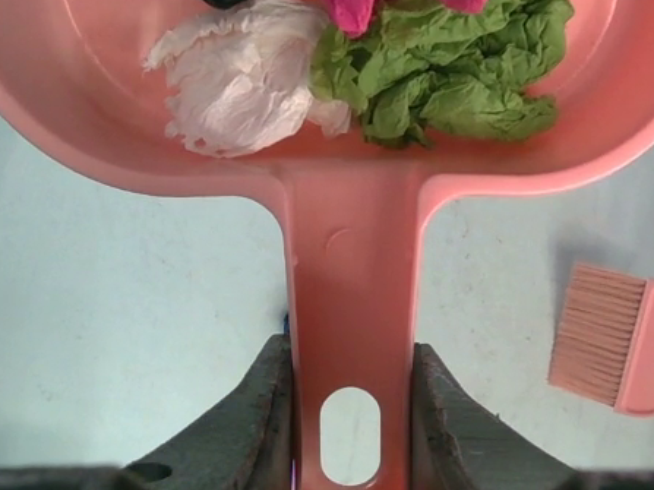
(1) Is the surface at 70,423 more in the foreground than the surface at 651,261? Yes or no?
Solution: Yes.
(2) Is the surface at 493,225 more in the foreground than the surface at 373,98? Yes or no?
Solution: No.
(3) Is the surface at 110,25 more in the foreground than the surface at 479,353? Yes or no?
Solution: Yes.
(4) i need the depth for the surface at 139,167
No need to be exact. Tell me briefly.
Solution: The surface at 139,167 appears at a camera distance of 12 cm.
